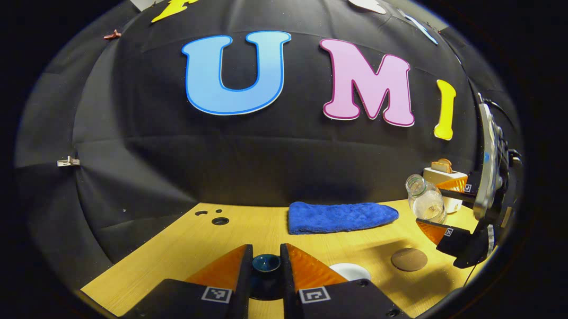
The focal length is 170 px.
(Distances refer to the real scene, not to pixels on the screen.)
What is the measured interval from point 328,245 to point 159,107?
63.5 centimetres

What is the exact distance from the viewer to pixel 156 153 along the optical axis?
431 millimetres

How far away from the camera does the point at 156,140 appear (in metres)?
0.416

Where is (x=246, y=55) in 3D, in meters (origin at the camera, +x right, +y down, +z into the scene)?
(-0.094, -0.338, 0.384)

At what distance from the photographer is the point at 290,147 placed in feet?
1.547

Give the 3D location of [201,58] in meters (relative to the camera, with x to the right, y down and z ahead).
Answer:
(-0.224, -0.338, 0.359)

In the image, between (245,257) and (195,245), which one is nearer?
(245,257)

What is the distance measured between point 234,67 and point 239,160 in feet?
1.023

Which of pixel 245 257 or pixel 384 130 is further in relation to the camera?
pixel 384 130

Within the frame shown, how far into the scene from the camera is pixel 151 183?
1.479 feet

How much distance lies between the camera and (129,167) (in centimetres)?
38.8

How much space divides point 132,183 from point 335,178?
26.95 inches

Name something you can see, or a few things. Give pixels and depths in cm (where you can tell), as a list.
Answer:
- bottle (426, 199)
- wooden table (220, 244): 32.4 cm
- white teacup (350, 271): 20.7 cm
- dark blue teacup lid (266, 264): 11.0 cm
- toy toaster (445, 178)
- folded blue towel (340, 216): 46.2 cm

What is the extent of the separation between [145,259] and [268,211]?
1.368 feet

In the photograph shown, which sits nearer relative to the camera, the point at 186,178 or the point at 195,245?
the point at 195,245

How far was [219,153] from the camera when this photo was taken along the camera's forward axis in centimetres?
47.0

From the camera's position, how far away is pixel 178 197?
0.519 metres

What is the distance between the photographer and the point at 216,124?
43.3cm
